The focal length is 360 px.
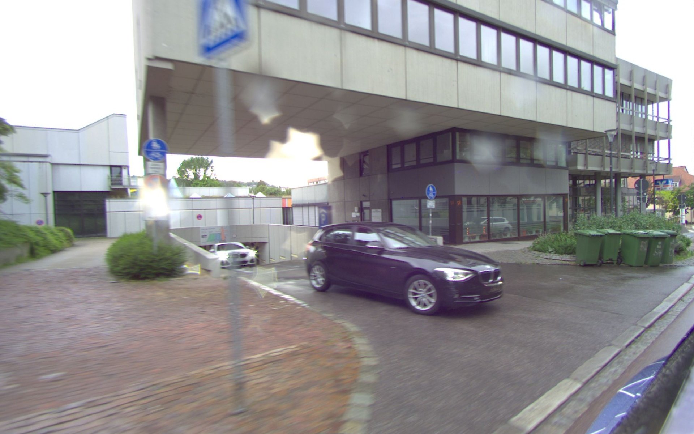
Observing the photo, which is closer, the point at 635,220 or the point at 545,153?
the point at 635,220

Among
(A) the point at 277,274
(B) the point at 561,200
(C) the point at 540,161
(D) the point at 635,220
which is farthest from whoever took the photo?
(B) the point at 561,200

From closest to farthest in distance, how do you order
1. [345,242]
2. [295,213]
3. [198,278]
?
[345,242]
[198,278]
[295,213]

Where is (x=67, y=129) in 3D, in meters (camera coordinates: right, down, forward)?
(-27.19, -7.95, 35.50)

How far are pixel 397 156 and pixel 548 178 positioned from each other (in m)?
8.76

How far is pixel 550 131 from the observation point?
18815mm

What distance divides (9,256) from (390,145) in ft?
57.7

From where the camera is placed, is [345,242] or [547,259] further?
[547,259]

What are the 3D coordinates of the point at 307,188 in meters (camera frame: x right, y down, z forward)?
(-2.98, -2.03, 30.90)

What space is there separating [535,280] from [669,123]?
119ft

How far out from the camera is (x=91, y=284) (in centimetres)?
824

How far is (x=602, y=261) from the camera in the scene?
440 inches

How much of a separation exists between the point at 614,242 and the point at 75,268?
1685 centimetres

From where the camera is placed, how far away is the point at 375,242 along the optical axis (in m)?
6.33

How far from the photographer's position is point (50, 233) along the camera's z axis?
745 inches

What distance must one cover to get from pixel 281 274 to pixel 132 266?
381 cm

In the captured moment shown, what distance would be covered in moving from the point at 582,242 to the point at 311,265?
354 inches

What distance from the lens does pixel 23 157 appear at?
33076 millimetres

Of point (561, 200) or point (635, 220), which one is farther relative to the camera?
point (561, 200)

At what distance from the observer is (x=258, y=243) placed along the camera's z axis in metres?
34.2

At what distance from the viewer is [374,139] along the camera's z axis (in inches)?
766

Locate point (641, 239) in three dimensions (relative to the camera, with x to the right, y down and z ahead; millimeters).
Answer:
(9254, 806, 11113)

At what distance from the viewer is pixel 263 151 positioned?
2242 cm
